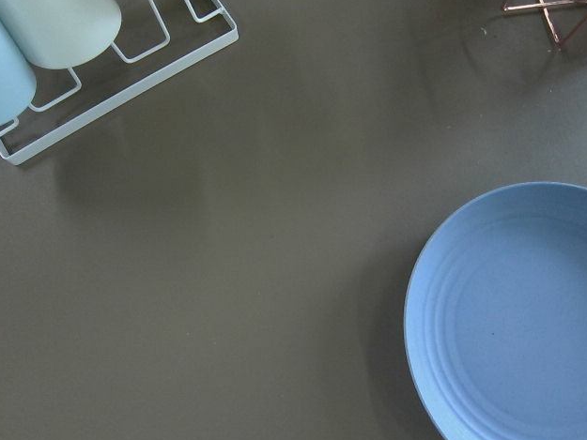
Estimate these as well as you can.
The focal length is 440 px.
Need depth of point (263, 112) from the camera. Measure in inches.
15.1

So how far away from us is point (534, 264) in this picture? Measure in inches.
13.6

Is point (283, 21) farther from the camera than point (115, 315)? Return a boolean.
True

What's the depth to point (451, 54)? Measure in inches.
15.7

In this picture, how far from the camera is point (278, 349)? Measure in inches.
13.1

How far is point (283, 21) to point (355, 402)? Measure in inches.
13.2

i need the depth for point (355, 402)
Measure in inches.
12.7

